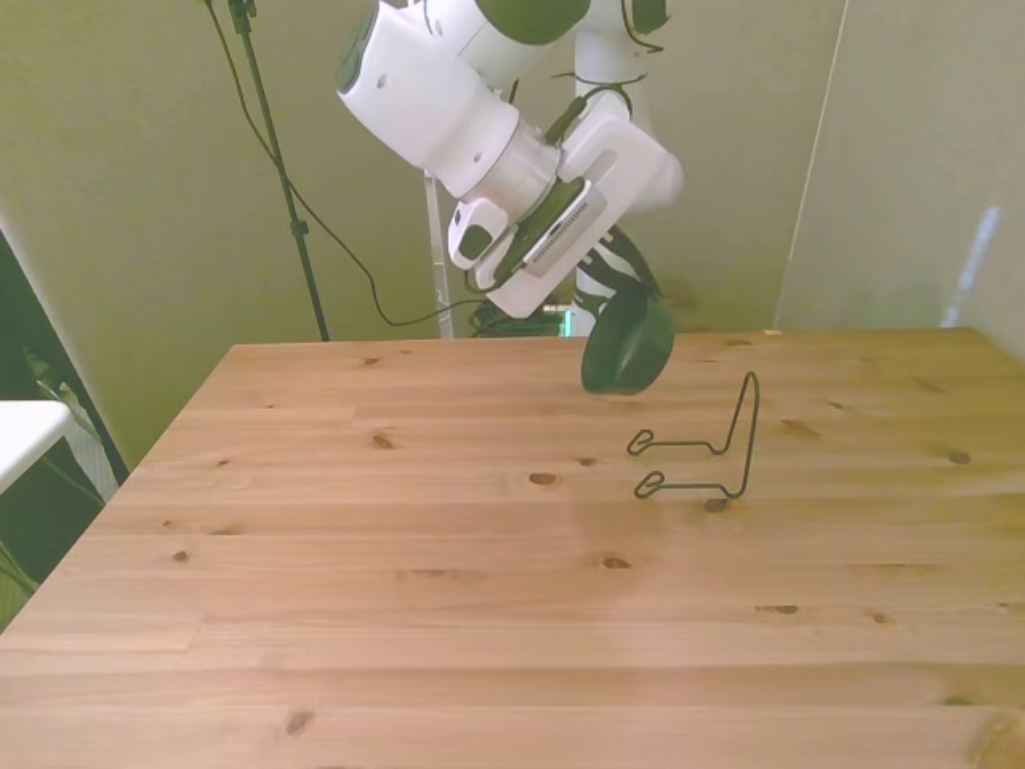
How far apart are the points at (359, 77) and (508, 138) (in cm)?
11.8
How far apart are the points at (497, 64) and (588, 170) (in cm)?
11.0
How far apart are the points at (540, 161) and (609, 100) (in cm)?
7.6
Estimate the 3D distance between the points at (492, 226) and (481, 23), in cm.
14.8
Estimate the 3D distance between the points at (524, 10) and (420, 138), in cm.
11.6
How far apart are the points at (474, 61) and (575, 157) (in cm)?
10.9
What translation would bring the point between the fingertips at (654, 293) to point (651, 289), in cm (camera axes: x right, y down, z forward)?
-0.7, -0.2, -1.7
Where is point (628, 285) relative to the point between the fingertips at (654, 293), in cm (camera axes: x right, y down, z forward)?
-3.0, -0.4, -2.2
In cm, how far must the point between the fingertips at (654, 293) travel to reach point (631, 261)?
5.3
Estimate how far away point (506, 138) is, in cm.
48.5
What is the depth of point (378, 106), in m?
0.457
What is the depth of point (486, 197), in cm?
50.6
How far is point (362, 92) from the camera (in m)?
0.453
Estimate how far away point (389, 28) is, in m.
0.443
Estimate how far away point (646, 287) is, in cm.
60.8
